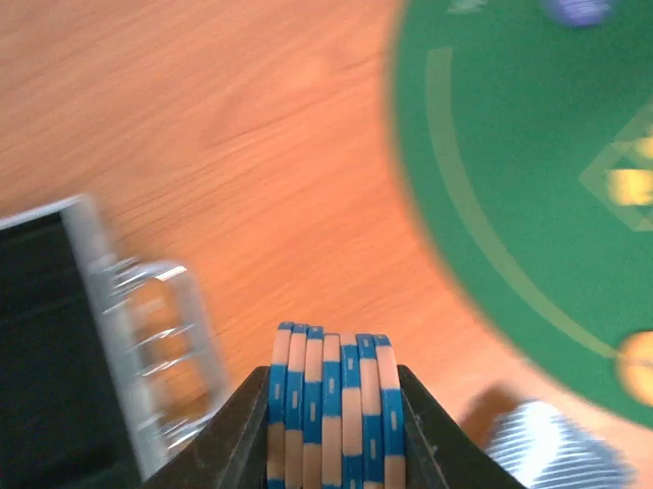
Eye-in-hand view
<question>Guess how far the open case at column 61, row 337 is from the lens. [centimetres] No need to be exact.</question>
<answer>22</answer>
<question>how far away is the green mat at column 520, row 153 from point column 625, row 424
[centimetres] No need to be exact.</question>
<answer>19</answer>
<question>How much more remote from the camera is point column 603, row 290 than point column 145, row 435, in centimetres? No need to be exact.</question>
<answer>6</answer>
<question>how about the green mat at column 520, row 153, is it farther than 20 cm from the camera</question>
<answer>yes</answer>
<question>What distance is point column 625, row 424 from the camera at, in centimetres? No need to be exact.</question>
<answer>26</answer>
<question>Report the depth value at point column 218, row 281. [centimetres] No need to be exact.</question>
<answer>26</answer>
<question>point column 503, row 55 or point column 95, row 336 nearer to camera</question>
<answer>point column 95, row 336</answer>
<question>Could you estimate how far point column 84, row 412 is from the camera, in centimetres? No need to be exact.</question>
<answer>22</answer>
